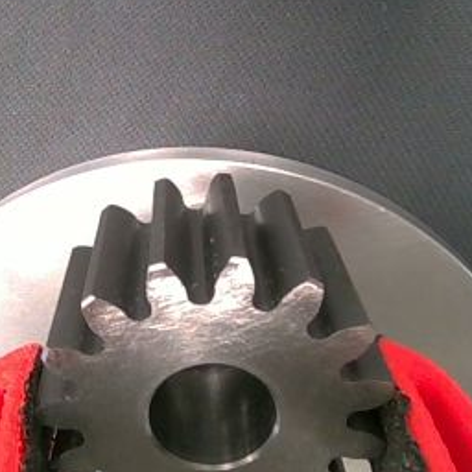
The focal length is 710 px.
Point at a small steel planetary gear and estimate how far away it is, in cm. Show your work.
Position in the image: (229, 347)
Edges: (54, 325), (388, 399)
Size in pixels = sqrt((388 - 54)^2 + (399 - 325)^2) = 342 px
True size: about 3.9 cm
Distance = focal length * true size / size in pixels = 710 * 3.9 / 342 = 8.1 cm
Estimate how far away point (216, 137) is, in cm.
12.7
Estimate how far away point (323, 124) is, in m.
0.12
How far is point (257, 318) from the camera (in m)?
0.08
